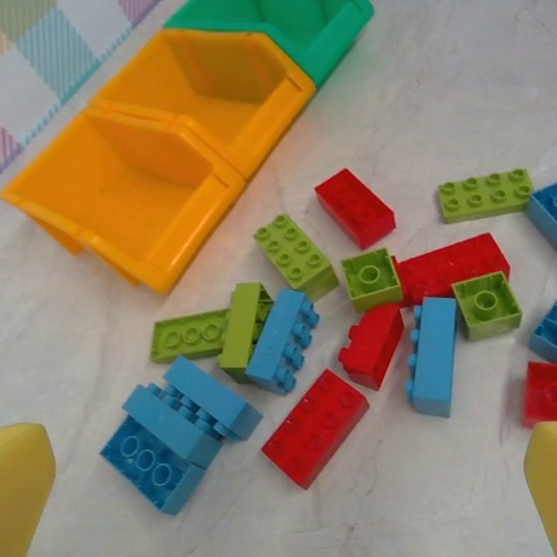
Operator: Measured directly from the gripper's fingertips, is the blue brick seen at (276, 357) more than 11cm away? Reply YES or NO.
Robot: YES
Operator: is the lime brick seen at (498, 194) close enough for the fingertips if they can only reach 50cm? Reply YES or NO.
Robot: YES
